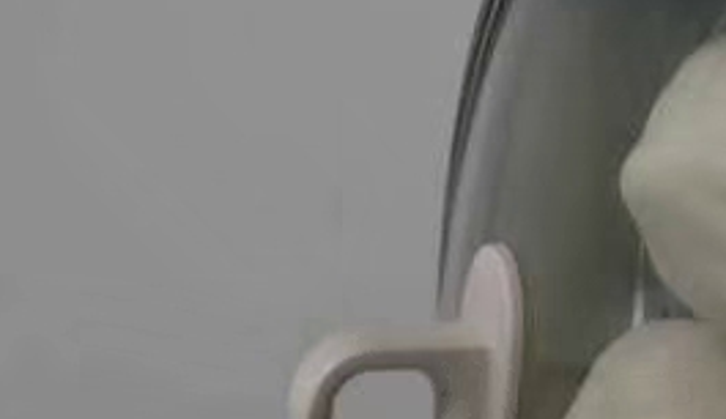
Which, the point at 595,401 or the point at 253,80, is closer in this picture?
the point at 595,401

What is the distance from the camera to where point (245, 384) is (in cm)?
50.4

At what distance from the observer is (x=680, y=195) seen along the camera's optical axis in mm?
217

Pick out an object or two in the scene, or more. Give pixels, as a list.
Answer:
- round glass lid (584, 105)

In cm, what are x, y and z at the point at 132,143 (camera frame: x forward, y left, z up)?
(49.0, 12.8, 3.6)

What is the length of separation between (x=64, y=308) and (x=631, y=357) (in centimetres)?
32.8

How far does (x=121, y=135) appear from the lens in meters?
0.489

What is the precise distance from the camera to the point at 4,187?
0.481m

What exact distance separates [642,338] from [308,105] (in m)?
0.272

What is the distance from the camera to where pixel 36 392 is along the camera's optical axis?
0.487 meters

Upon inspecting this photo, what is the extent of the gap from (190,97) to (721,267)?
0.339m

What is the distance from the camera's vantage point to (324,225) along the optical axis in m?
0.507

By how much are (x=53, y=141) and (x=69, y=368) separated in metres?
0.128

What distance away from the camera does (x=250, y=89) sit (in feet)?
1.634

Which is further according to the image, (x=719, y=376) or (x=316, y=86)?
(x=316, y=86)

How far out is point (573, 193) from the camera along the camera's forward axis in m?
0.305

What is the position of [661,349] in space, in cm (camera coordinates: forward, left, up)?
(26.6, -8.5, -4.0)

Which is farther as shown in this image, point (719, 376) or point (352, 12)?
point (352, 12)
